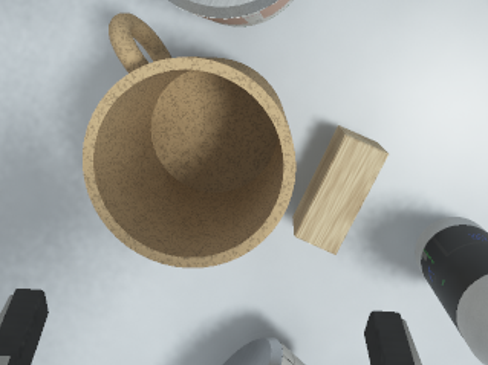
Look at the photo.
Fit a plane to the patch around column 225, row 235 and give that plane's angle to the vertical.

1 degree.

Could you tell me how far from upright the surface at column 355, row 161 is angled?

90 degrees.

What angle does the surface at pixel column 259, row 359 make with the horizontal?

90 degrees.

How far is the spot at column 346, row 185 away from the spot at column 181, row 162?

100 millimeters.

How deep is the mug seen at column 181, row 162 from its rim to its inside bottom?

102 millimeters.

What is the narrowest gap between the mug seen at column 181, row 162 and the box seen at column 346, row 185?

21 millimeters.

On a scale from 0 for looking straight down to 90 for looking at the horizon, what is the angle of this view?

14 degrees.

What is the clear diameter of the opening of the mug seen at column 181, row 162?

80 millimeters.

